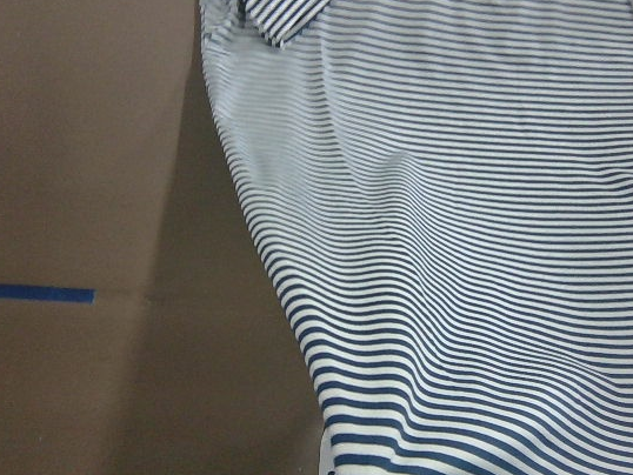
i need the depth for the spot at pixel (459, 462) ~21.9cm
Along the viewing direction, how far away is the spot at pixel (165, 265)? ~39.4cm
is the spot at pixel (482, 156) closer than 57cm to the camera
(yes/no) yes
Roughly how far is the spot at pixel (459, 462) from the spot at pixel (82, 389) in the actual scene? ~27.2cm
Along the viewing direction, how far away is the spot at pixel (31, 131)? ~38.8cm
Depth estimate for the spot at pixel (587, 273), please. ~39.3cm
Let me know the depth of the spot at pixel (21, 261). ~38.1cm
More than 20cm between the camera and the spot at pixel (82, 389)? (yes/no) yes
